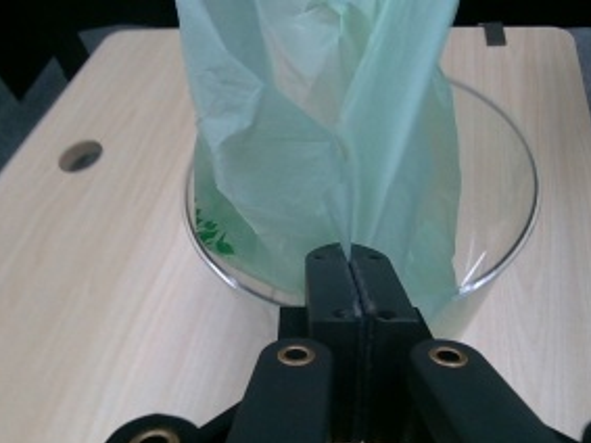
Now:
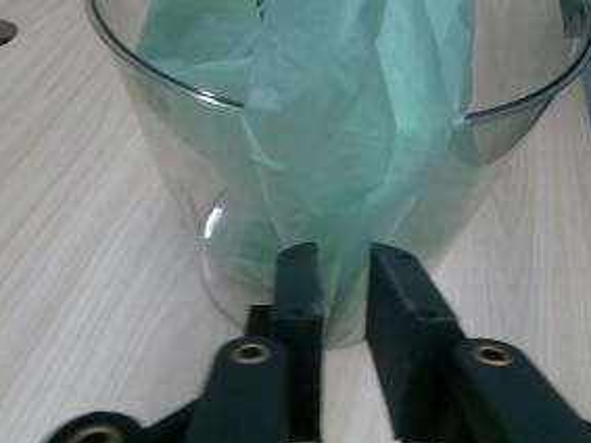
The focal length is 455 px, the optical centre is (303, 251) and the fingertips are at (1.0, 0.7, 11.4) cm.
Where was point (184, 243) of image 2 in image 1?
[256, 330]
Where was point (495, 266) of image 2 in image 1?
[516, 322]
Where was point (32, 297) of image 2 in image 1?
[150, 383]
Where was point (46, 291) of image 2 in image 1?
[160, 377]
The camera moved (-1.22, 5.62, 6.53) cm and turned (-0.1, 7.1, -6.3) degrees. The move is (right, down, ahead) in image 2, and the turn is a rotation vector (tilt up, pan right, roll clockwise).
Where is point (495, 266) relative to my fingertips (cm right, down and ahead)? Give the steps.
Match in image 1: (516, 322)
Lens distortion: small
Corrected for the turn = (516, 322) rotated by (0.1, -7.1, 6.3) degrees = (442, 337)
Parallax in y = 337 − 266 = 71 px
Pixels from centre = 337 − 251 = 86 px
Depth = (focal length × move down − pixels from centre × move ahead) ÷ parallax = (455 × 5.62 − 86 × 6.53) ÷ 71 = (2557.1 − 561.58) ÷ 71 = 1995.52 ÷ 71 = 28.1 cm
Right of the camera = (x − centre x) × depth ÷ focal length = (495 − 303) × 28.1 ÷ 455 = 11.9 cm
Down from the camera = (y − centre y) × depth ÷ focal length = (266 − 251) × 28.1 ÷ 455 = 0.9 cm
Offset = (right, down, depth) − fingertips = (11.9, 0.9, 28.1) − (1.0, 0.7, 11.4) = (10.9, 0.2, 16.7) cm
Is that point where the fingertips would close? no
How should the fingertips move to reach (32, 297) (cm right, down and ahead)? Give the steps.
Match in image 1: (150, 383)
Lens distortion: small
Corrected for the turn = (150, 383) rotated by (0.1, -7.1, 6.3) degrees = (70, 367)
Parallax in y = 367 − 297 = 70 px
Pixels from centre = 367 − 251 = 116 px
Depth = (focal length × move down − pixels from centre × move ahead) ÷ parallax = (455 × 5.62 − 116 × 6.53) ÷ 70 = (2557.1 − 757.48) ÷ 70 = 1799.62 ÷ 70 = 25.7 cm
Right of the camera = (x − centre x) × depth ÷ focal length = (32 − 303) × 25.7 ÷ 455 = -15.3 cm
Down from the camera = (y − centre y) × depth ÷ focal length = (297 − 251) × 25.7 ÷ 455 = 2.6 cm
Offset = (right, down, depth) − fingertips = (-15.3, 2.6, 25.7) − (1.0, 0.7, 11.4) = (-16.3, 1.9, 14.3) cm
Is that point where the fingertips would close? no
